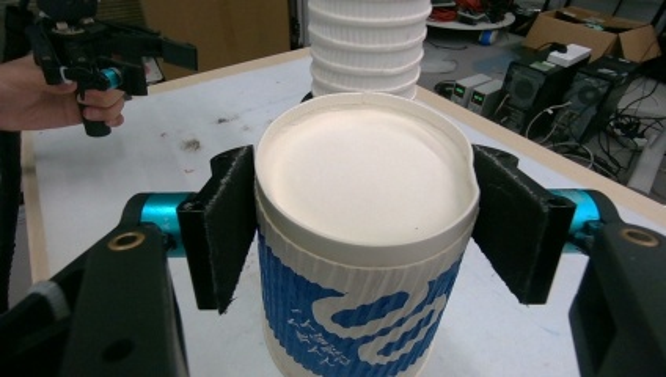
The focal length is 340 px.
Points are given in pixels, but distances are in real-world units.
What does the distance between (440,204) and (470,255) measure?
255 mm

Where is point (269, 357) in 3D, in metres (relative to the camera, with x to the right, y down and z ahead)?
(-0.046, 0.122, 0.244)

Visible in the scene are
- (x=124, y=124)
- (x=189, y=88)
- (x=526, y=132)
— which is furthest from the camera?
(x=526, y=132)

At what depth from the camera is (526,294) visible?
0.079 metres

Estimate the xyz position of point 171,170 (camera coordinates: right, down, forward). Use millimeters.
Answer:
(-191, -20, 404)

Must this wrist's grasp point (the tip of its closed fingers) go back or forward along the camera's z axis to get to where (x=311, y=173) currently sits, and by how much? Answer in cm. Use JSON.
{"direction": "back", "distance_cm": 1.9}

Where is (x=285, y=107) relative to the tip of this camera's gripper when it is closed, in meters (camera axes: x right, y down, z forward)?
(-0.082, -0.129, 0.411)

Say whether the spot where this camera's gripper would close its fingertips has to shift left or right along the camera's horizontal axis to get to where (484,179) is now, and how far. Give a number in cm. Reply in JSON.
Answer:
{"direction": "right", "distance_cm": 3.3}

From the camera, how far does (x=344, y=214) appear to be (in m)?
0.084

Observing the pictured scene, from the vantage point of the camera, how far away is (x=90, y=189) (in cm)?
37.8

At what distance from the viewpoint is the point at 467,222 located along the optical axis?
82 millimetres

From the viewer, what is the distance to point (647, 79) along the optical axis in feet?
7.192

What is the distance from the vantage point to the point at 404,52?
0.688 ft

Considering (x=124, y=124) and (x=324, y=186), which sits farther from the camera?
(x=124, y=124)

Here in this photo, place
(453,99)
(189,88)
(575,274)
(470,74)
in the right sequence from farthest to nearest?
(470,74), (453,99), (189,88), (575,274)

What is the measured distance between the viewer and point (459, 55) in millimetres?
2474

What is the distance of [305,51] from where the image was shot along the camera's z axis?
70.5 centimetres

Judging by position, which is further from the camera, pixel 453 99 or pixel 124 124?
pixel 453 99

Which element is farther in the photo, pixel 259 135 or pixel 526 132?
pixel 526 132

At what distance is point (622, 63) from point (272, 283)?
198.2 centimetres

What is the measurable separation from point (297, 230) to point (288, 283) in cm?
1.8

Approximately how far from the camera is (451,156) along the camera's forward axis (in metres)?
0.101

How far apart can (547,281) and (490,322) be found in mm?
220

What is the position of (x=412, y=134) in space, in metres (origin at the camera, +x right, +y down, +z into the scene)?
(0.025, -0.017, 0.108)

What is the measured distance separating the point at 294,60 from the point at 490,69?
6.787 ft

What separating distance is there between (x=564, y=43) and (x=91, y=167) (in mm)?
2623

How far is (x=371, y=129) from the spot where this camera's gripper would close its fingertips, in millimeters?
26
